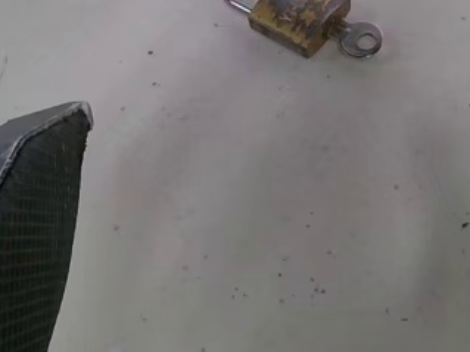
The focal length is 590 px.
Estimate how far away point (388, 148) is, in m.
0.147
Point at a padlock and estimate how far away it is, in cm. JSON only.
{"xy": [293, 9], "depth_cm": 16.5}
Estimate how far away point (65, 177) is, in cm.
8.9
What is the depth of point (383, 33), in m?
0.166
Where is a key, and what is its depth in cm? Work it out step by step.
Location: (357, 40)
Edges: (338, 40), (382, 40)
Size in pixels = 382 - 338 = 44 px
Real size ≈ 1.2 cm
Distance from the camera = focal length · real size / size in pixels = 590 · 1.2 / 44 = 16.1 cm
